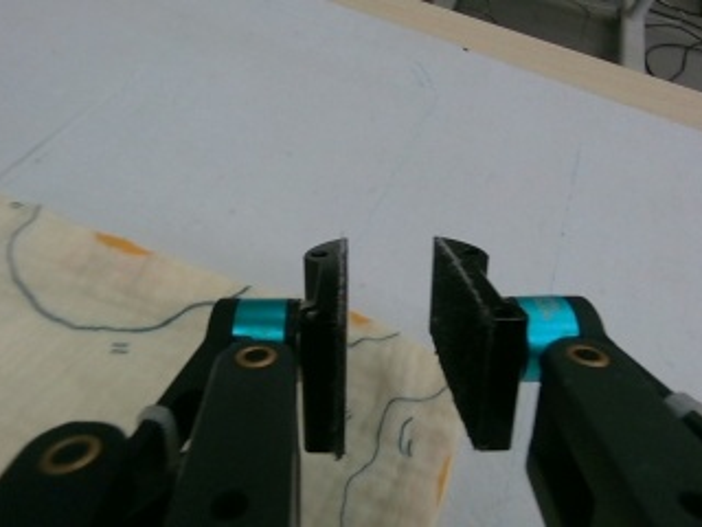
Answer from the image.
What distance separates the point at 534,113 from the camera?
23.2 centimeters
Are the camera and the cloth at 20,319 separated by more than 7.8 centimeters? Yes or no?
Yes
Give the depth of the point at 102,117 relative to the camera.
19.9 centimeters
Which object, the point at 624,200 or the point at 503,383, has more distance to the camera?
The point at 624,200
closer one? the point at 389,486 / the point at 308,178
The point at 389,486
Give the depth of the point at 599,174 relative to the camera.
21.3 centimeters
how far apart the cloth at 20,319 and the point at 503,383
14.5 centimeters
Distance from the point at 624,200 to the point at 599,174?
1.6 centimeters
